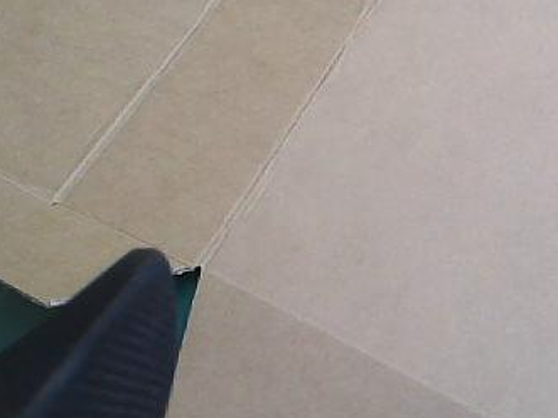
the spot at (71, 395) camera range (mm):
91
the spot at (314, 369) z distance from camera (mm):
424
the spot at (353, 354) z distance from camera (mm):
424
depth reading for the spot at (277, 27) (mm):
514
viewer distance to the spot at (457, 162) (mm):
458
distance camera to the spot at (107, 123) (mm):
500
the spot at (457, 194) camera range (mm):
450
